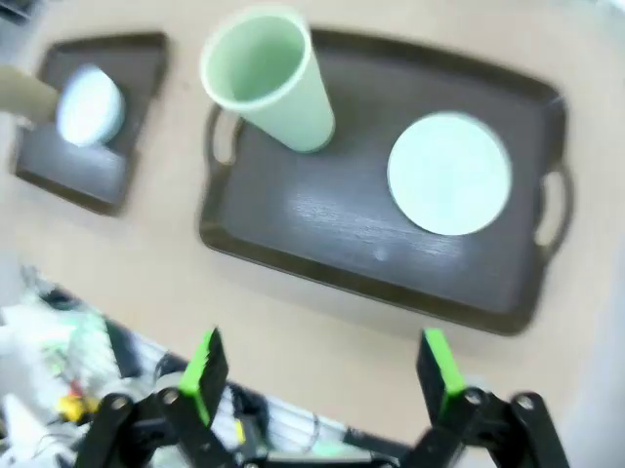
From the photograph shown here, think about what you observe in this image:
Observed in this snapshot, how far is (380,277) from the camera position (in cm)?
37.8

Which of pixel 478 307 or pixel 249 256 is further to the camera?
pixel 249 256

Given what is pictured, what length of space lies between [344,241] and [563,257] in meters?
0.255

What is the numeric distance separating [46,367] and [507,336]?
91.5 centimetres

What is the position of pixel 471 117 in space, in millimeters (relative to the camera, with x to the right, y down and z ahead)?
(177, -138, 355)

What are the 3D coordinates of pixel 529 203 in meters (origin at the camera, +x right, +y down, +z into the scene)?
(0.237, -0.041, 0.339)

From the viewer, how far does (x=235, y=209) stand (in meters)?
0.419

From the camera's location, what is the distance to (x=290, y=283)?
406 millimetres

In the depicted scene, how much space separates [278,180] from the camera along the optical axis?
407 mm

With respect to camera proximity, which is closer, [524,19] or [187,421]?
[187,421]

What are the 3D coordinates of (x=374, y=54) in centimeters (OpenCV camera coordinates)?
(7.2, -22.1, 37.8)

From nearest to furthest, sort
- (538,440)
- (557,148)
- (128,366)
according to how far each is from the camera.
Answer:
(538,440)
(557,148)
(128,366)

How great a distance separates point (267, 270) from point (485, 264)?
9.75 inches

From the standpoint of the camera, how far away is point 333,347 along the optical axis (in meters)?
0.393

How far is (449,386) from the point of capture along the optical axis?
0.098m

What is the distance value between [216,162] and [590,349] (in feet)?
1.656

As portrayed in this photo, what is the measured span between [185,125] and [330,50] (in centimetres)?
21.7

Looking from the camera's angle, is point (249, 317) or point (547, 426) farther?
point (249, 317)

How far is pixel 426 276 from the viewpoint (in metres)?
0.366

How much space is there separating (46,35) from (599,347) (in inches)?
46.15

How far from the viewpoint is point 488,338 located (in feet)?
1.145

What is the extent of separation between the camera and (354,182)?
1.265ft

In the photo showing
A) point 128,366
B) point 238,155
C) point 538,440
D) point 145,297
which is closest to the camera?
point 538,440
